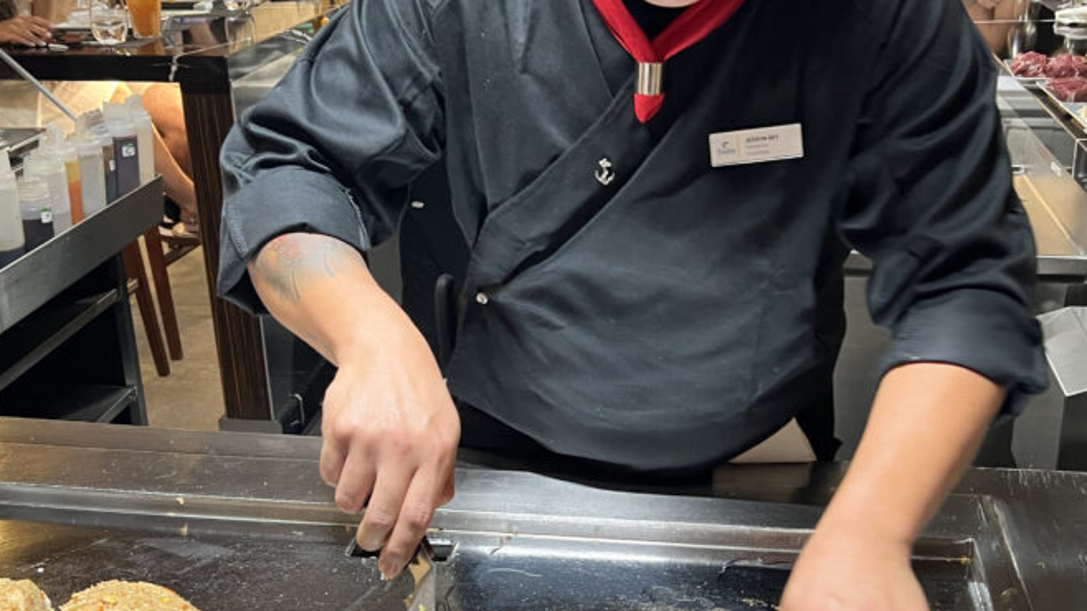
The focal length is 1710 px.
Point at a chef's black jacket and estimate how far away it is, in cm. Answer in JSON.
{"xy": [645, 208], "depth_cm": 137.6}
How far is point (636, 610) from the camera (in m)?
1.330
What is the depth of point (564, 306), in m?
1.409
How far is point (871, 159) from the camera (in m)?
1.342
